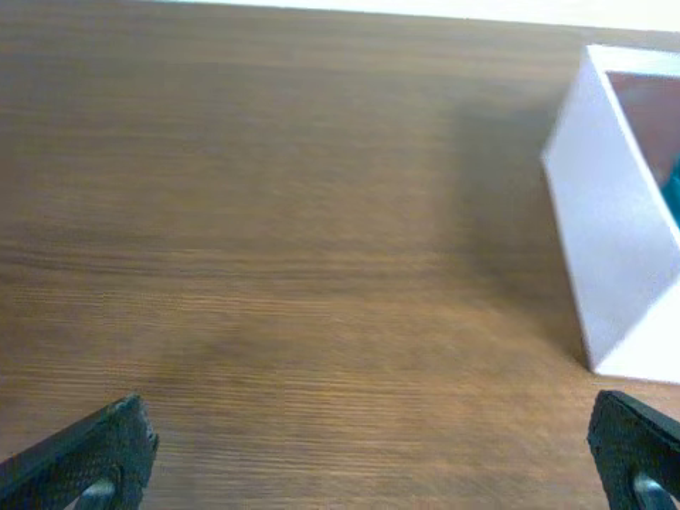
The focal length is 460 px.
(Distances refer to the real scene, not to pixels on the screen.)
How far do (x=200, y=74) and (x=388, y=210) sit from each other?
0.25 meters

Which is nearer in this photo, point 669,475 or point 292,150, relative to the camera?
point 669,475

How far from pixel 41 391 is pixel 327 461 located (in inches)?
5.74

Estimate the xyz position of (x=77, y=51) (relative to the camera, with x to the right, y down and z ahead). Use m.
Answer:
(-0.258, -0.200, 0.472)

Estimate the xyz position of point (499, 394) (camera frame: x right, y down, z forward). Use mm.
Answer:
(82, 72, 231)

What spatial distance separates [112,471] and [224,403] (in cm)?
15.1

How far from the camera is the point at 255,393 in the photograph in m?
0.23

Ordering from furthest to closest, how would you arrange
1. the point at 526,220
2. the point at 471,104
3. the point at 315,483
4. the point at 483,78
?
the point at 483,78 → the point at 471,104 → the point at 526,220 → the point at 315,483

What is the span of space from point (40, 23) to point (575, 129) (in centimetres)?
54.7

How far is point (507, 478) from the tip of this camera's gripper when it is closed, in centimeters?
14.7

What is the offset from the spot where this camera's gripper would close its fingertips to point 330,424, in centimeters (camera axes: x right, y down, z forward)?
(-1.1, 4.8, 12.8)

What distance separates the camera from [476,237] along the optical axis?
0.30 m

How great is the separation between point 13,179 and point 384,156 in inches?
10.54

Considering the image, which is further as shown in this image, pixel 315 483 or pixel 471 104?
pixel 471 104

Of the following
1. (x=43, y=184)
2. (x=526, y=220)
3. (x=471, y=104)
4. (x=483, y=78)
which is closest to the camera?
(x=526, y=220)

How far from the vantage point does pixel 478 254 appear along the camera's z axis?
29.4cm

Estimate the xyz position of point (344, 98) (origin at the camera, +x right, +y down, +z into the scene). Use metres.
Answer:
(0.005, -0.142, 0.418)

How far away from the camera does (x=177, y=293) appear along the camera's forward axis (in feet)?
0.90

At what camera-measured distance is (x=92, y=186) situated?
338mm

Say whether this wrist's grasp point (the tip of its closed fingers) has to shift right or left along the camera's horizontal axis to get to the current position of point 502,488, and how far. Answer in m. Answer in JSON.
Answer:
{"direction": "right", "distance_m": 0.067}

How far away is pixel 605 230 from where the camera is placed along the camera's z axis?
239 millimetres

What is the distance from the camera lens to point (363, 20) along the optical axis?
1.745ft

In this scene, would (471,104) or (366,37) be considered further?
(366,37)

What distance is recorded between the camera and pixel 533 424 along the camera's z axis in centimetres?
22.1

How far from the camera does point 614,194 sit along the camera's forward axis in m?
0.23

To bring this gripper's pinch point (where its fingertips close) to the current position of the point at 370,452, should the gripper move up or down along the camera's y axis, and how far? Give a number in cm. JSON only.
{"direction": "down", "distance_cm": 5.9}

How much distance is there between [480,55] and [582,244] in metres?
0.29
